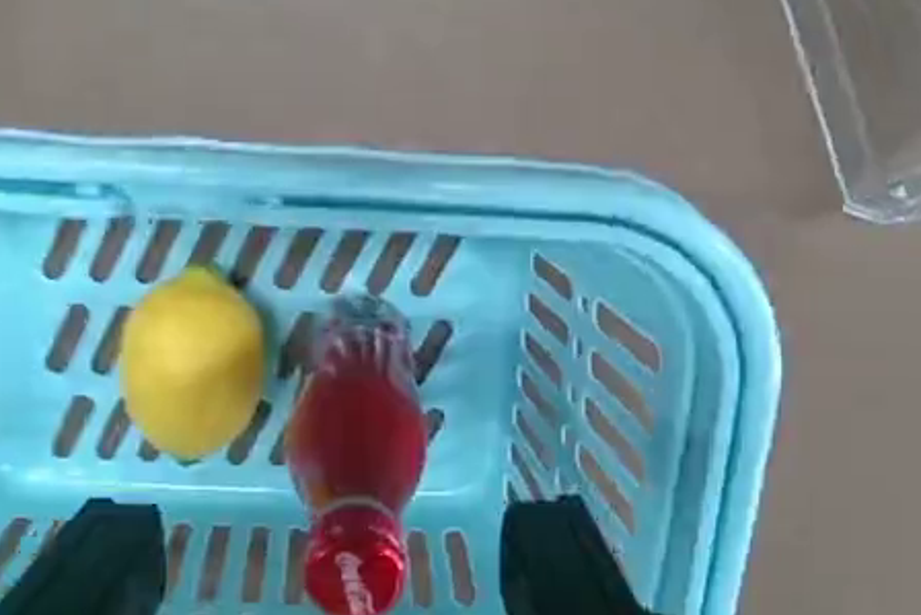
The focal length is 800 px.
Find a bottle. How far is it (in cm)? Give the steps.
Position in the image: (356, 432)
Endpoints: (287, 446), (423, 468)
Apparent size = sqrt((423 - 287)**2 + (468 - 446)**2) = 138 px
Actual size ~ 4.7 cm
Depth = focal length * actual size / apparent size = 800 * 4.7 / 138 = 27.2 cm
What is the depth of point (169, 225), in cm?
37.2
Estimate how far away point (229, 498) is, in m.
0.405
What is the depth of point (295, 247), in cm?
37.8
